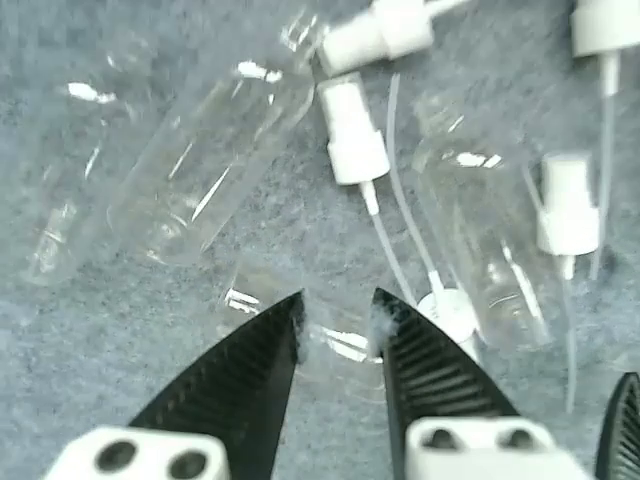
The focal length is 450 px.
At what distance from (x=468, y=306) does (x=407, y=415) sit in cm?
14.2

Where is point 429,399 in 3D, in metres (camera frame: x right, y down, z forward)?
(0.022, 0.032, 0.091)

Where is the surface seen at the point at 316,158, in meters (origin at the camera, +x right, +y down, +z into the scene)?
(-0.002, -0.036, 0.199)

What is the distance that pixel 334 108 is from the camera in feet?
0.599

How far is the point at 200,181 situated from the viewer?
0.667 ft

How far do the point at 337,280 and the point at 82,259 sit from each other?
12.4 centimetres

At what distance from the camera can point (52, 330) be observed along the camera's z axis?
23.5cm

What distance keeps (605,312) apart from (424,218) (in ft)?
0.341

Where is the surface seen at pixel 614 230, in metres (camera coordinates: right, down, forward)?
(0.135, -0.005, 0.207)

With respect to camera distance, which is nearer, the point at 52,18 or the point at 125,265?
the point at 52,18

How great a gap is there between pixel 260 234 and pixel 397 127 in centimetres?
7.9

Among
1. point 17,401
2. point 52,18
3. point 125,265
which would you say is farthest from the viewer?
point 17,401

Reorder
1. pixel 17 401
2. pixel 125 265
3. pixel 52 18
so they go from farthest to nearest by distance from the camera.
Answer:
pixel 17 401, pixel 125 265, pixel 52 18

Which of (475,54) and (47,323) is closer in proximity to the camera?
(475,54)

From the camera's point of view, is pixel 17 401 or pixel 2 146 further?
pixel 17 401

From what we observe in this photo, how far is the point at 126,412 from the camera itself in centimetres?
25.5

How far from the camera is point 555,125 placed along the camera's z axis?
0.629 ft

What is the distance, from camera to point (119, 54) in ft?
0.609

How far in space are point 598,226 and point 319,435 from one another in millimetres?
179

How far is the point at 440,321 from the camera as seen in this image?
0.211m

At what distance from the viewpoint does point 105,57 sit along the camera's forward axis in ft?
0.610

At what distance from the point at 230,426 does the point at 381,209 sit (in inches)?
5.46

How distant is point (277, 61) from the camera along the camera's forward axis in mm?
185
